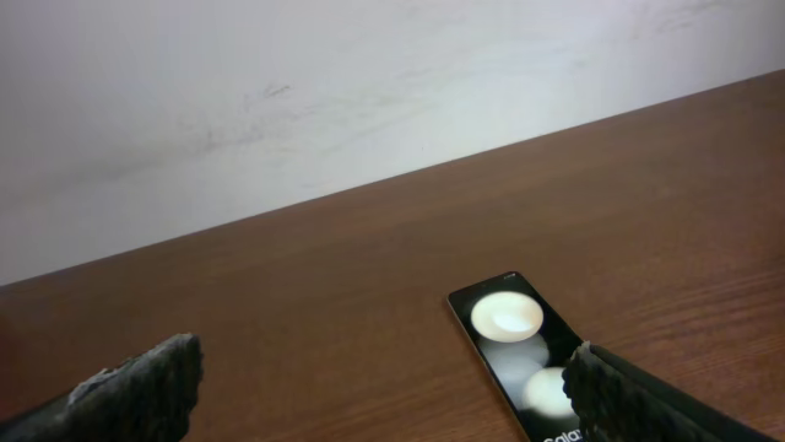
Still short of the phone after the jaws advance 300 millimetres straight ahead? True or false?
False
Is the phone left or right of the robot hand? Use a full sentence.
In the photo, the phone is found to the right of the gripper.
